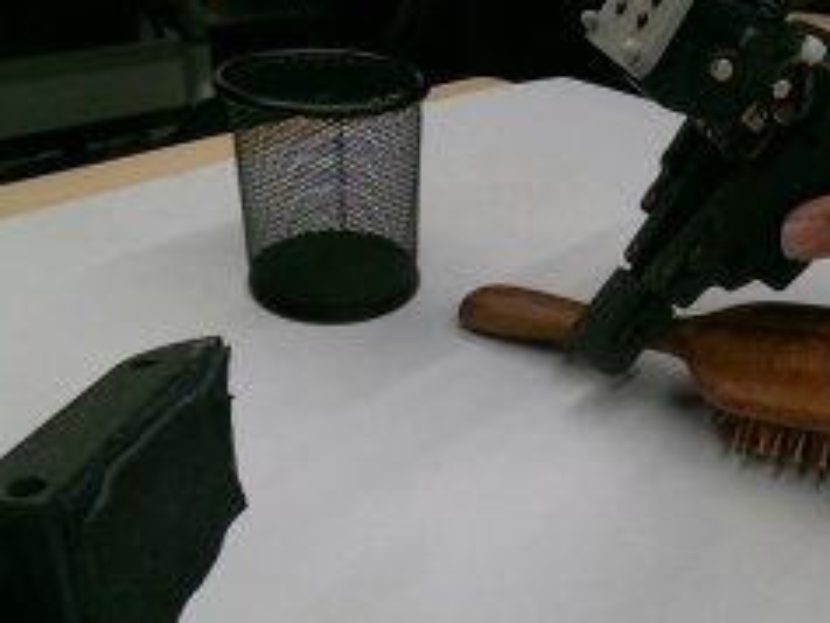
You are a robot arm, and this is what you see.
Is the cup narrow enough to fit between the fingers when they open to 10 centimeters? yes
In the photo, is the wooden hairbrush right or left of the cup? right
